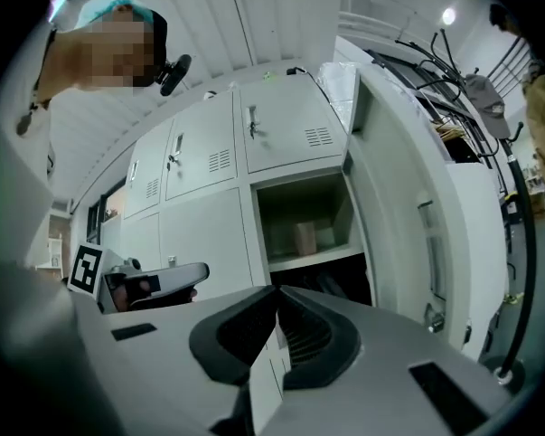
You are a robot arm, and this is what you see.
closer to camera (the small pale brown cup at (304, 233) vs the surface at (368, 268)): the surface at (368, 268)
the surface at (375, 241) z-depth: 8.7 inches
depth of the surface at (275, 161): 13.4 inches
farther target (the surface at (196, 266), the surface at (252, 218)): the surface at (252, 218)
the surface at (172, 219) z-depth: 14.0 inches
